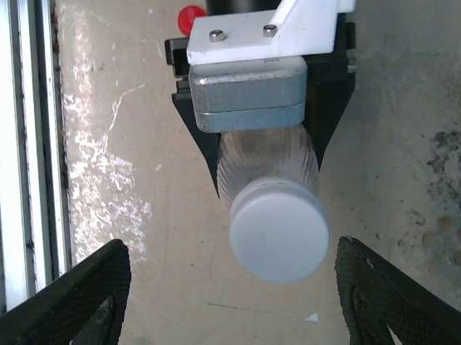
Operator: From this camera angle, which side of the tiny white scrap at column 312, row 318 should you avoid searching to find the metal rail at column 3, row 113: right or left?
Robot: Right.
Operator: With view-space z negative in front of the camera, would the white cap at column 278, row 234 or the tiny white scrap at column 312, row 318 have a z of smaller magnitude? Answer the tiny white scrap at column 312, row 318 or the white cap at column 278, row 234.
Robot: The white cap.
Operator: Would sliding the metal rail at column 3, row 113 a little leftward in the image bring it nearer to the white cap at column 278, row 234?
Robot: No.
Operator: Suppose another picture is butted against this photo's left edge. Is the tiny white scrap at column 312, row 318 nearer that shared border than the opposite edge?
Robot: No.
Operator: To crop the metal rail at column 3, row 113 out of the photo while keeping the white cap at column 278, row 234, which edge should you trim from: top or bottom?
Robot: Top.
